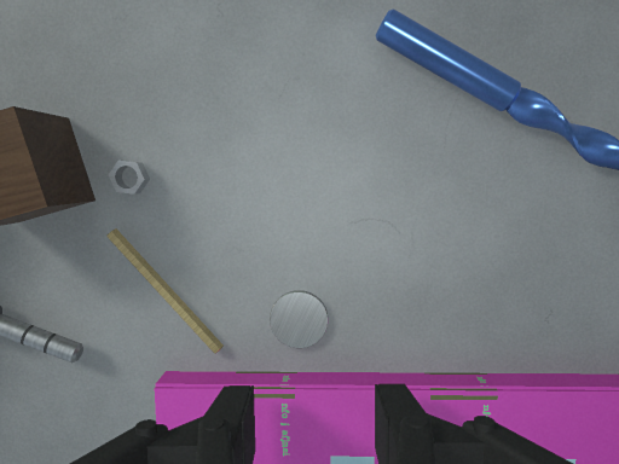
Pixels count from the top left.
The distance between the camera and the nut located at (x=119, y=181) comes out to 14.7 centimetres.
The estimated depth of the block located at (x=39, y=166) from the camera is 12.6 centimetres.
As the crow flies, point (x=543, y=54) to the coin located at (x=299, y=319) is 10.8 centimetres.
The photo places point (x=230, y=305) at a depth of 15.4 centimetres.
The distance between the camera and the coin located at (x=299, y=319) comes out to 15.1 centimetres.
